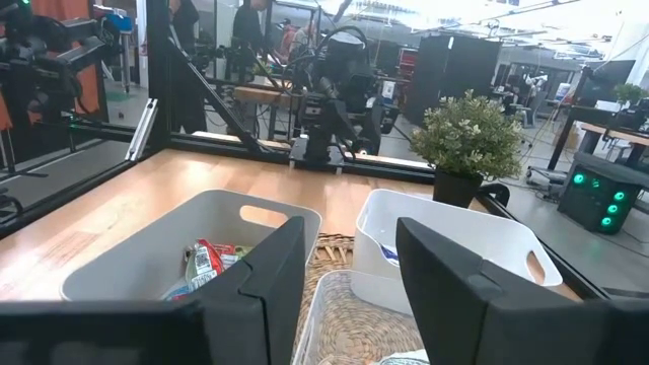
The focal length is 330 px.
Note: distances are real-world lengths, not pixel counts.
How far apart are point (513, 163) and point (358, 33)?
0.366 m

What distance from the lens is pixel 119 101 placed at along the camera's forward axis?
4015 mm

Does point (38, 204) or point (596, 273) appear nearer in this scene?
point (38, 204)

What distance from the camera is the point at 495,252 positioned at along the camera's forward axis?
419 millimetres

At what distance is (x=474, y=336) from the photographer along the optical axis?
0.063 m

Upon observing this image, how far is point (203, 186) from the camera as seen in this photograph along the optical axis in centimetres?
58.5

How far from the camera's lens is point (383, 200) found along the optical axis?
44.3cm

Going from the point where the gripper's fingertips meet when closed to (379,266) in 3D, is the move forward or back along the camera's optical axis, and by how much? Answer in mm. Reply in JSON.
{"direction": "forward", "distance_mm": 220}

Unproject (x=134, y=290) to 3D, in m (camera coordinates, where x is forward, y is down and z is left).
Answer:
(0.275, 0.091, 0.160)

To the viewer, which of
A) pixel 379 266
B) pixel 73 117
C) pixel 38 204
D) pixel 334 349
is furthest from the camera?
pixel 73 117

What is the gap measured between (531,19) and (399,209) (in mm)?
5057

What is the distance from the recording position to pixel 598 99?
3.738 metres

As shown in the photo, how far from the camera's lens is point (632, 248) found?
298.5cm

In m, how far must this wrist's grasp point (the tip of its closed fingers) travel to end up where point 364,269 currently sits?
0.245

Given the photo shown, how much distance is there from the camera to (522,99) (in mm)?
4484

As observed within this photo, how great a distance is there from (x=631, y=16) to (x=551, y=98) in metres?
1.119

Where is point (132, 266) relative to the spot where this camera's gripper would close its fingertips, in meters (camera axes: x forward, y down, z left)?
(0.159, 0.051, 0.168)

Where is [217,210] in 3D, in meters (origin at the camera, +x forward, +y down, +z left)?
(0.372, 0.032, 0.121)

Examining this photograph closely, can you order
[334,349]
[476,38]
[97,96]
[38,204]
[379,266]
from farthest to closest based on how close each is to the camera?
[476,38] > [97,96] > [38,204] > [379,266] > [334,349]

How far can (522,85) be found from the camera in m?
4.441

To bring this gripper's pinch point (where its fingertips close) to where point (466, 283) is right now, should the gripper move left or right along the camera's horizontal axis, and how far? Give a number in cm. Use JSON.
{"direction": "right", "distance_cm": 1.8}

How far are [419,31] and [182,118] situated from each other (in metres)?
4.399

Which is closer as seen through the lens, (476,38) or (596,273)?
(596,273)

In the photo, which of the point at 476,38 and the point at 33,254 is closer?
the point at 33,254

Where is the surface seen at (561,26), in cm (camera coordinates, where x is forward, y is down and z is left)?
(415.9, -198.9, -303.7)

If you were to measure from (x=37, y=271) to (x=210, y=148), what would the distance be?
1.527 feet

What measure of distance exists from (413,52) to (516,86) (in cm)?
149.4
